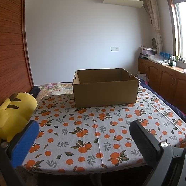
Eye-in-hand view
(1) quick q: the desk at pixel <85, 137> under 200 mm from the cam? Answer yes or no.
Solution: no
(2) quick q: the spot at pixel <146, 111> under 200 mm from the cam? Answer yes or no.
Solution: no
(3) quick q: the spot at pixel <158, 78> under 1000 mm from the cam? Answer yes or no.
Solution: no
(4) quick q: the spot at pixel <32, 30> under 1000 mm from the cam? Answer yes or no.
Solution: no
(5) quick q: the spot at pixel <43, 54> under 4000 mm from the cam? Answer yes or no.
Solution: yes
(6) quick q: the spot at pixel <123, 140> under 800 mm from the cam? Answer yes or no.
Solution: yes
